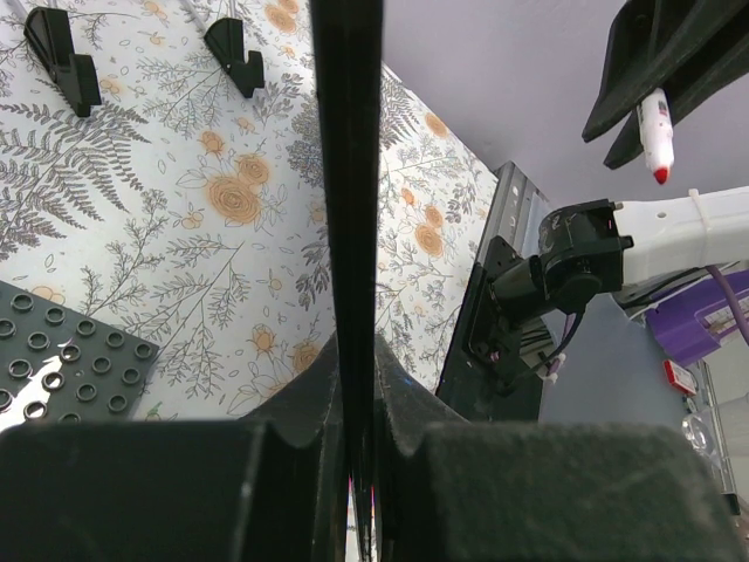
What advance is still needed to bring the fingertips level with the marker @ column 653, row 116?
7.4 cm.

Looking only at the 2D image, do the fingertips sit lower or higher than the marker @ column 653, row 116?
Lower.

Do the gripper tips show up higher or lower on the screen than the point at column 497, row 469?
Higher.

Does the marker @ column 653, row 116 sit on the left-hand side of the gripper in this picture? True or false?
False.

